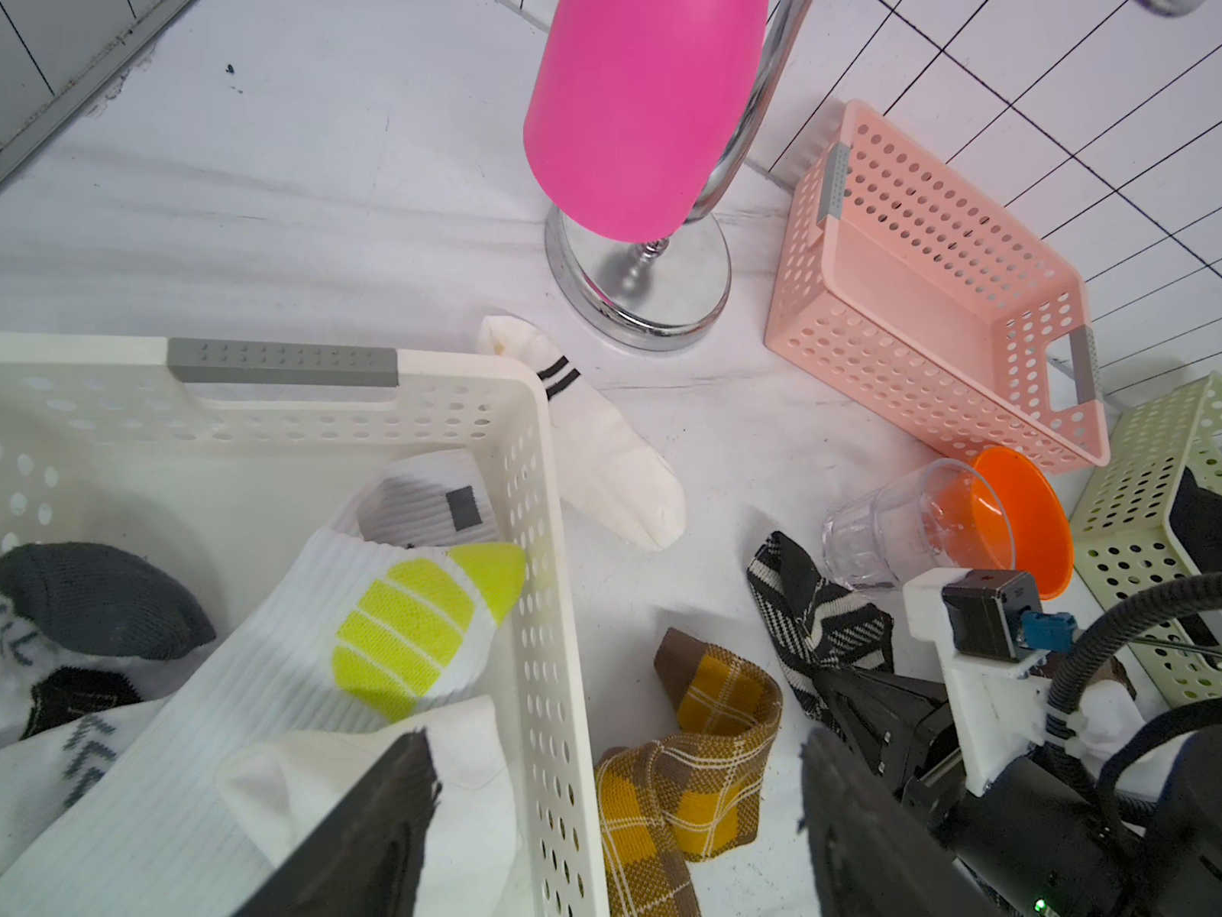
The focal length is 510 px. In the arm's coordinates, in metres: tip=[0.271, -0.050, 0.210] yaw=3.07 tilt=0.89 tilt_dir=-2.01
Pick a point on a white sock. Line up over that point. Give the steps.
White sock: pixel (615, 479)
Spot straight below the gripper: (471, 703)
Gap right in the image ≈ 0.089 m
Gap up in the image ≈ 0.112 m
Image right, in the arm's axes = (cos(yaw), sin(yaw)) = (cos(3.07), sin(3.07)) = (-0.997, 0.072)
Image up, in the arm's axes = (-sin(yaw), cos(yaw)) = (-0.072, -0.997)
Move = gap right × image right + gap up × image up = 0.089 × (-0.997, 0.072) + 0.112 × (-0.072, -0.997) = (-0.097, -0.105) m
New position = tip + move = (0.271, -0.050) + (-0.097, -0.105) = (0.174, -0.155) m
Length of the move = √((-0.097)² + (-0.105)²) = 0.143 m
Lined up already (within 0.02 m)? 0.143 ≥ 0.02, so no
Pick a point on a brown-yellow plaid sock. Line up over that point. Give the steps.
Brown-yellow plaid sock: pixel (677, 788)
Spot straight below the gripper: (471, 703)
Gap right in the image ≈ 0.098 m
Gap up in the image ≈ -0.038 m
Image right, in the arm's axes = (cos(yaw), sin(yaw)) = (cos(3.07), sin(3.07)) = (-0.997, 0.072)
Image up, in the arm's axes = (-sin(yaw), cos(yaw)) = (-0.072, -0.997)
Move = gap right × image right + gap up × image up = 0.098 × (-0.997, 0.072) + (-0.038) × (-0.072, -0.997) = (-0.095, 0.045) m
New position = tip + move = (0.271, -0.050) + (-0.095, 0.045) = (0.176, -0.005) m
Length of the move = √((-0.095)² + 0.045²) = 0.105 m
Lined up already (within 0.02 m)? 0.105 ≥ 0.02, so no
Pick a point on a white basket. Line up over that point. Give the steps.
White basket: pixel (56, 437)
Spot straight below the gripper: (471, 703)
Gap right in the image ≈ -0.166 m
Gap up in the image ≈ 0.094 m
Image right, in the arm's axes = (cos(yaw), sin(yaw)) = (cos(3.07), sin(3.07)) = (-0.997, 0.072)
Image up, in the arm's axes = (-sin(yaw), cos(yaw)) = (-0.072, -0.997)
Move = gap right × image right + gap up × image up = -0.166 × (-0.997, 0.072) + 0.094 × (-0.072, -0.997) = (0.159, -0.106) m
New position = tip + move = (0.271, -0.050) + (0.159, -0.106) = (0.430, -0.156) m
Length of the move = √(0.159² + (-0.106)²) = 0.191 m
Lined up already (within 0.02 m)? 0.191 ≥ 0.02, so no
